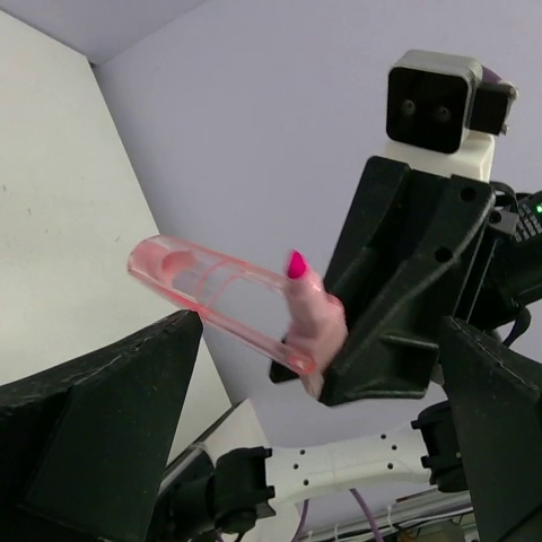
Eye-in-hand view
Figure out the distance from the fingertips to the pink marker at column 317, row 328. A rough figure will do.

0.02 metres

